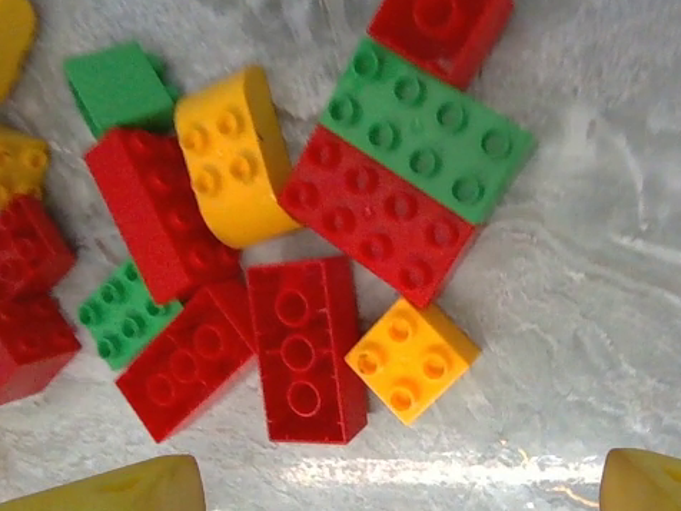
Query: Would a straight approach by the gripper miss the yellow-orange brick at [415, 352] by more than 10 millimetres? (Y/N)
Result: Y
Query: From the green brick at [457, 149], is the gripper toward the right or left edge of the image?
Result: Left
Query: Would a person carrying the green lego at [116, 85] over to the yellow-orange brick at [415, 352] have to move it toward the right or the left side of the photo?
Result: Right
Query: in the photo, does the yellow-orange brick at [415, 352] have to go down or up to get to the green lego at [116, 85]?
Result: Up
Query: Moving the yellow-orange brick at [415, 352] toward the green brick at [457, 149]: up or down, as seen in the picture?
Result: Up
